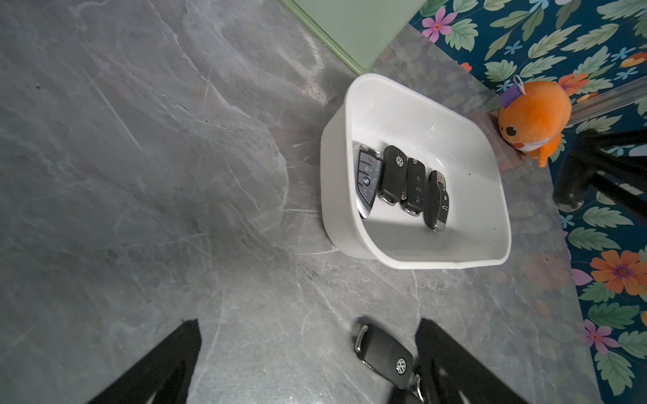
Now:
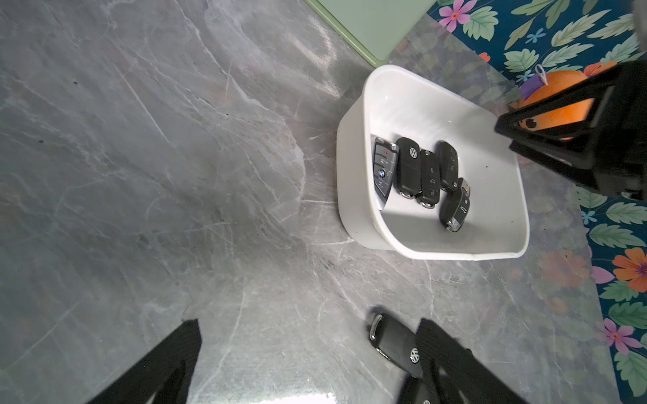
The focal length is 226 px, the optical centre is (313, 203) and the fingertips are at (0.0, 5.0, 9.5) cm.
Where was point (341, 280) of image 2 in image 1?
[325, 290]
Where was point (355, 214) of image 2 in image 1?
[338, 223]
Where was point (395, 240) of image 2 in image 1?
[377, 250]
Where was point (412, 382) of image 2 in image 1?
[399, 394]
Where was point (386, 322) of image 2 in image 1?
[372, 333]
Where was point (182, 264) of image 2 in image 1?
[154, 280]
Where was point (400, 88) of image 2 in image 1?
[383, 96]
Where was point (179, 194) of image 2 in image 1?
[152, 204]
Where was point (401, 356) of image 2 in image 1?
[387, 367]
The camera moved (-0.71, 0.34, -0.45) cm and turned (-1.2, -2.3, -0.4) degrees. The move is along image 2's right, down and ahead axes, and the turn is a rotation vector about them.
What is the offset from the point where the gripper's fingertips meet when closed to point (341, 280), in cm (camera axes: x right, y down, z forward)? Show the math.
Same point in image 1: (325, 290)
Lens distortion: small
Corrected for the turn = (325, 290) rotated by (1.2, 2.3, 0.4) degrees = (333, 285)
Shift in x = 333 - 341 = -8 px, too small to triangulate
Depth by eye ≈ 21.6 cm
Right of the camera ≈ 2.7 cm
Down from the camera ≈ 6.9 cm
From the fingertips = (right, down, depth) - fingertips = (2.7, 6.9, 21.6) - (0.0, 5.0, 9.5) = (2.7, 1.9, 12.1) cm
Would closing now pinch that exact spot? no
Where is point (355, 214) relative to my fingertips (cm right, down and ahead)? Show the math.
Same point in image 1: (338, 223)
Lens distortion: small
Corrected for the turn = (338, 223) rotated by (1.2, 2.3, 0.4) degrees = (347, 219)
Shift in x = 347 - 355 = -8 px, too small to triangulate
Depth by eye ≈ 19.3 cm
Right of the camera = (x - centre x) · depth / focal length = (355 - 313) · 19.3 / 226 = 3.6 cm
Down from the camera = (y - centre y) · depth / focal length = (214 - 203) · 19.3 / 226 = 0.9 cm
From the fingertips = (right, down, depth) - fingertips = (3.6, 0.9, 19.3) - (0.0, 5.0, 9.5) = (3.6, -4.1, 9.8) cm
Would closing now pinch that exact spot? no
